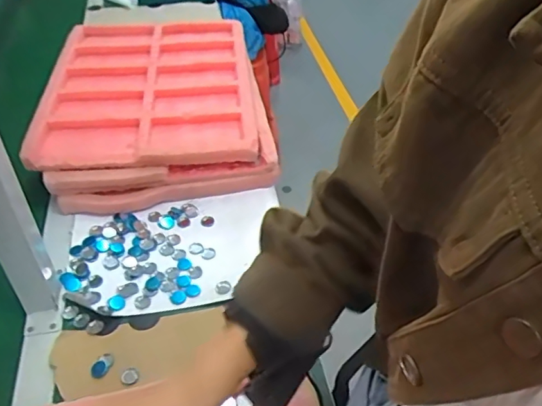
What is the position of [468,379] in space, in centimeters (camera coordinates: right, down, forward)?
(7.9, 7.1, 20.3)

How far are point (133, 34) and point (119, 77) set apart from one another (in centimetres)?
15.2

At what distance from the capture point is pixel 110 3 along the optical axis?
4.366 feet

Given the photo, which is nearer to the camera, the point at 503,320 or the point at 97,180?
the point at 503,320

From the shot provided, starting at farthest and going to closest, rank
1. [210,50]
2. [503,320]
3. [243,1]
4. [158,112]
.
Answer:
[243,1]
[210,50]
[158,112]
[503,320]

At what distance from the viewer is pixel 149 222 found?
2.404ft

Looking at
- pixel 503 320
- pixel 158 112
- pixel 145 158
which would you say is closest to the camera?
pixel 503 320

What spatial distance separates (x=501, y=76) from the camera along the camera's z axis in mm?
197

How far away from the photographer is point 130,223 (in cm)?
72.2

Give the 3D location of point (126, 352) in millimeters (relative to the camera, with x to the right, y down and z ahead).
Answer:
(-166, 171, 579)

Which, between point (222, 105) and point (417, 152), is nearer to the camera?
point (417, 152)

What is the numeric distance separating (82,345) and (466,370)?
19.25 inches

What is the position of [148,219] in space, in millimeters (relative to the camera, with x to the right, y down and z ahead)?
(-178, 24, 738)

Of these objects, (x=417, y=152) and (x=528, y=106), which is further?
(x=417, y=152)

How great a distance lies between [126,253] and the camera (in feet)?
2.25

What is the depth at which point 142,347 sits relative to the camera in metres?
0.59

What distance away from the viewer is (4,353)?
0.65 m

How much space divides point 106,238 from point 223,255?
0.556 ft

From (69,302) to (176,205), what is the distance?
0.678ft

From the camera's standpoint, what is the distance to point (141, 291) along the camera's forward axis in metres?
0.64

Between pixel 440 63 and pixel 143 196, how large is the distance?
0.60m

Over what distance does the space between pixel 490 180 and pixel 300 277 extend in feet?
0.56

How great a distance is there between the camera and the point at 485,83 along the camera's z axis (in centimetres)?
20.0
